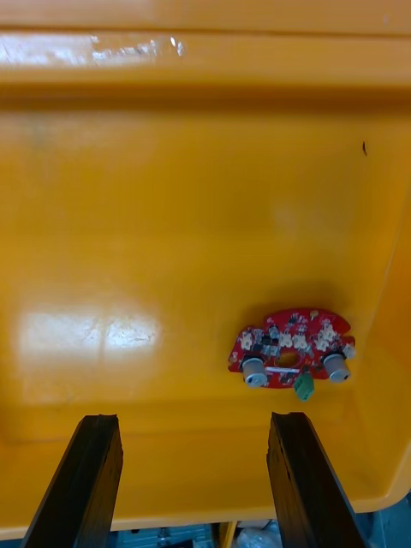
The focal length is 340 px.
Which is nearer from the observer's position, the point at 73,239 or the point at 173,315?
the point at 73,239

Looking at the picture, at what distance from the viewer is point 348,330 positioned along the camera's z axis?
0.799 ft

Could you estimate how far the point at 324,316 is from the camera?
23.3 centimetres

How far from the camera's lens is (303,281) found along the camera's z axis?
235mm

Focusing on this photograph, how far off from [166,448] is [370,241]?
0.765 ft

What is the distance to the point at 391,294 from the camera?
0.773ft

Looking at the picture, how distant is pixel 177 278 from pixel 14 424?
19.3cm

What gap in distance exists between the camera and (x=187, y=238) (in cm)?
21.4

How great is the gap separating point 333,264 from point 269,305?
0.172 feet

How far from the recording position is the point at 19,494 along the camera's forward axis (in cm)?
25.3

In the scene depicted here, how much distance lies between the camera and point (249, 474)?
0.273 metres

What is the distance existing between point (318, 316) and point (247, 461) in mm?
145

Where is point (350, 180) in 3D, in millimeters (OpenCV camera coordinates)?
(94, -52, 205)

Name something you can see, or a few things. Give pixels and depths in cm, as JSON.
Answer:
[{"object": "circuit board", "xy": [290, 348], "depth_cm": 24.6}]

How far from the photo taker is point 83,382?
0.859 ft

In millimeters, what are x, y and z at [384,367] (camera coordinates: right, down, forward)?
(139, 76, 249)

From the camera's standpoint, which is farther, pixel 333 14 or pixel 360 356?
pixel 360 356

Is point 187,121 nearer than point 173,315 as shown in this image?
Yes
